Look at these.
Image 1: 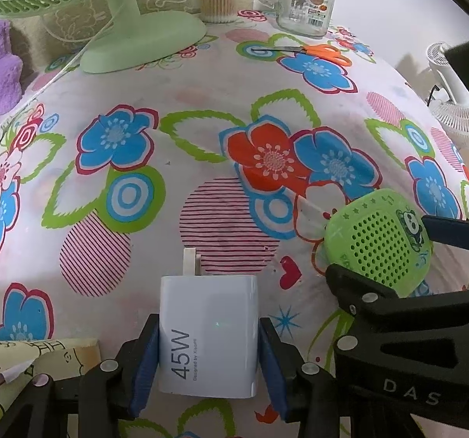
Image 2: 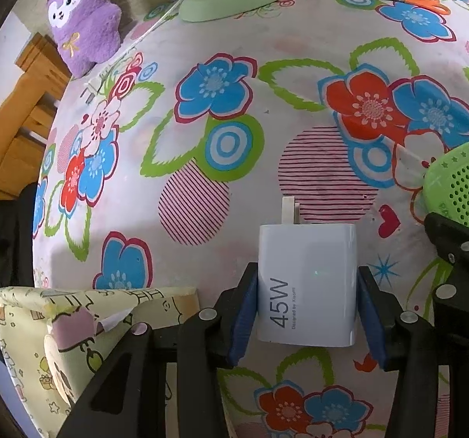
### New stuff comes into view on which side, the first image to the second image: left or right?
left

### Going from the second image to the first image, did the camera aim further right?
yes

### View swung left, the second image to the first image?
no

